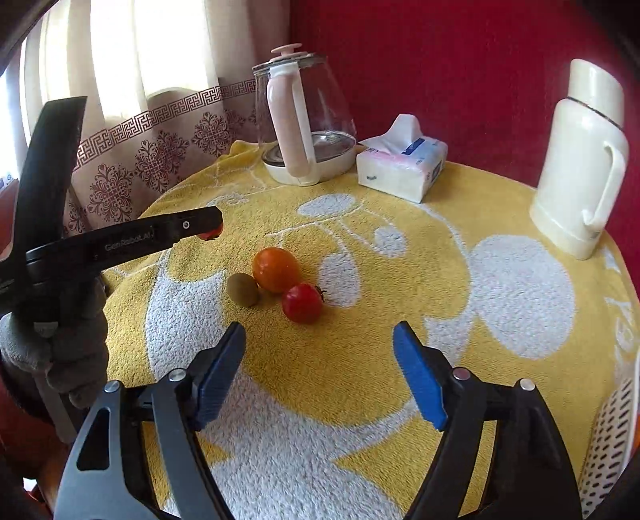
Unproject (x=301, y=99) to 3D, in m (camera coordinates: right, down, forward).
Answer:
(-0.019, -0.196, 0.249)

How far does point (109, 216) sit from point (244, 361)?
0.489 meters

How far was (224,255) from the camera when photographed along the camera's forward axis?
0.243 meters

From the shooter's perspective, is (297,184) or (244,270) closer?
(244,270)

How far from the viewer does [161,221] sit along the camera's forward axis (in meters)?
0.105

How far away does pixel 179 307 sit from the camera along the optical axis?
20.6 cm

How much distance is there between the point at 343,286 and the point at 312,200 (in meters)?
0.142

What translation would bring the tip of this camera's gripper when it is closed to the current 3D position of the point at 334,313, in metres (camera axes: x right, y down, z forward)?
(0.012, 0.003, 0.054)

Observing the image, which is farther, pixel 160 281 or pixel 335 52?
pixel 335 52

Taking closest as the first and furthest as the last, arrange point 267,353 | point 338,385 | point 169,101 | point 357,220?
point 338,385 → point 267,353 → point 357,220 → point 169,101

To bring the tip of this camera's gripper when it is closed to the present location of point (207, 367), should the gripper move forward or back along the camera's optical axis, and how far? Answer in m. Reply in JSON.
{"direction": "back", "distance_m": 0.054}

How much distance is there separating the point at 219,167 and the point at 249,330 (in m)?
0.323

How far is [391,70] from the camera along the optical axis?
0.596m

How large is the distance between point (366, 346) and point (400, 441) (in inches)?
2.76

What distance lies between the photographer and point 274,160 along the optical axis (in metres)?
0.330

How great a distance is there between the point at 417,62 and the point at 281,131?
0.669m

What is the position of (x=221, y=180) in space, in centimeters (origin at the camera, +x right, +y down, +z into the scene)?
(-16.5, -14.2, 38.8)

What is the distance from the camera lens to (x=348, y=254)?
21.7 cm

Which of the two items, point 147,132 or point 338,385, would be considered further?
point 147,132

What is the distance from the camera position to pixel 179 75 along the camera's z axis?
1.498 feet

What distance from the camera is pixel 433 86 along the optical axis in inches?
21.85

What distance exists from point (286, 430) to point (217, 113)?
2.441 ft

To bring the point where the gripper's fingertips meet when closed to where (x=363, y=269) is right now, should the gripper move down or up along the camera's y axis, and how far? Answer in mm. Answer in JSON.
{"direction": "up", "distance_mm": 31}

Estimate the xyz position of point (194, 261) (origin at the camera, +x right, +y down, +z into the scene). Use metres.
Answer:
(-0.135, 0.000, 0.247)

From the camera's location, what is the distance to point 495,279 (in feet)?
0.583

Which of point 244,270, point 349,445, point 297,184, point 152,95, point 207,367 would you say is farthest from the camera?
point 152,95

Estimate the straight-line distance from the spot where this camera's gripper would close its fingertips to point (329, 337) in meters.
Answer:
0.045
